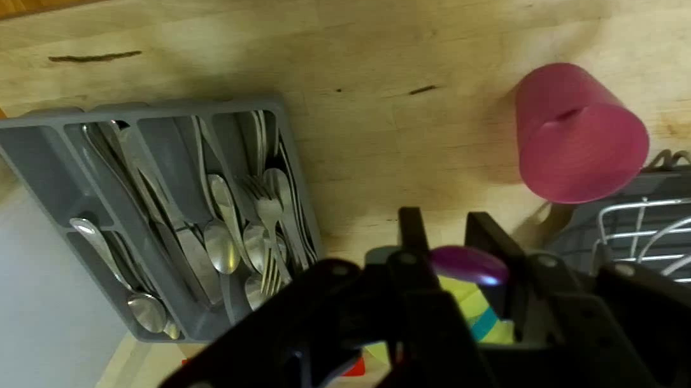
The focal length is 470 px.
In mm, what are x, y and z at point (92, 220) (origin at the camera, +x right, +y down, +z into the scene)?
(-236, 25, 443)

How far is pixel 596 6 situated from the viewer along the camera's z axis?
31.1 cm

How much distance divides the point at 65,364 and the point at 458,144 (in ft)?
2.714

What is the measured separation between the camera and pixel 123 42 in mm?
373

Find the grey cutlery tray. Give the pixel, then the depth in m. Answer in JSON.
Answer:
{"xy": [42, 157], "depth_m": 0.426}

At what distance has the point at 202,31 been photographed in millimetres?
358

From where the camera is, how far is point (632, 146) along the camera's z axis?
275mm

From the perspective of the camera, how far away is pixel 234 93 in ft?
1.276

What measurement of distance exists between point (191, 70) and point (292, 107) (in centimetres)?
8.5

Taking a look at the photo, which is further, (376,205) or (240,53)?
(376,205)

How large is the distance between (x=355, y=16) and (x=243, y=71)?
4.01 inches

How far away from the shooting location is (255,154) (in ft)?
1.329

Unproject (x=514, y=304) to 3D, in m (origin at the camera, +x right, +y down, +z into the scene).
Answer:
(0.046, 0.030, 0.127)

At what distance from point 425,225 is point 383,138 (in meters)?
0.107

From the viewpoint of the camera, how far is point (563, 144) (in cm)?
30.1

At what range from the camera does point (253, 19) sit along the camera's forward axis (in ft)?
1.140

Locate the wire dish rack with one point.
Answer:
(667, 234)

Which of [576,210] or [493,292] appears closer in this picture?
[493,292]

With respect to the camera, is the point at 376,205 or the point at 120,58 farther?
the point at 376,205
